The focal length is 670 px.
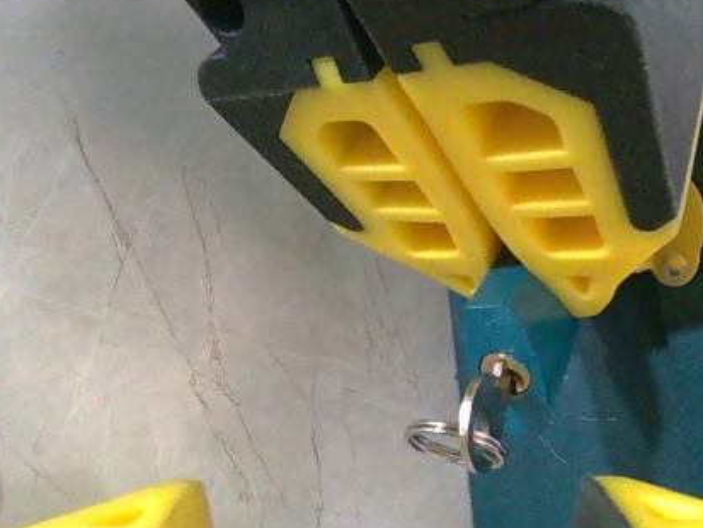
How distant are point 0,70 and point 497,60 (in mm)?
98

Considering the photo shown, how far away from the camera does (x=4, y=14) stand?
12.4 centimetres

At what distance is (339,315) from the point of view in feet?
0.486

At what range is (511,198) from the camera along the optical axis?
0.277 ft

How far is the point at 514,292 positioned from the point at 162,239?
6.9cm

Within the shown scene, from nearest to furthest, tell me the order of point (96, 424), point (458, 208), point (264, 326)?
1. point (458, 208)
2. point (96, 424)
3. point (264, 326)

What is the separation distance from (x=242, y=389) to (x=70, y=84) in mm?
66

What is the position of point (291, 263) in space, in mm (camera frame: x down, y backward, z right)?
(0, -145, -13)

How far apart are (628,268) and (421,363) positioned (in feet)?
0.239

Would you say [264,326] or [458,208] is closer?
[458,208]

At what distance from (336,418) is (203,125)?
0.068 meters

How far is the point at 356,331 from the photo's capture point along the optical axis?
0.491ft

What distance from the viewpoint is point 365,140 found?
0.089m

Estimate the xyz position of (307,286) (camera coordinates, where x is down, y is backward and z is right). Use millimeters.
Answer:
(5, -145, -9)

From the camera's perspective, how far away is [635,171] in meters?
0.072

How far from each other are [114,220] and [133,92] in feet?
0.088

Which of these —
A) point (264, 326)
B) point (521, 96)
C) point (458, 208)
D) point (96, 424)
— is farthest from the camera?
point (264, 326)

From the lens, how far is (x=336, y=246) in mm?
152

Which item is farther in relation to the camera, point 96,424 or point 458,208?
point 96,424

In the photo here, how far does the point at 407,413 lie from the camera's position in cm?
15.2

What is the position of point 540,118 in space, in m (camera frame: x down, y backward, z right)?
(-0.016, -0.074, 0.021)

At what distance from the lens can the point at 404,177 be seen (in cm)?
8.8

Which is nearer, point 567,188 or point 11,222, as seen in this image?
point 567,188
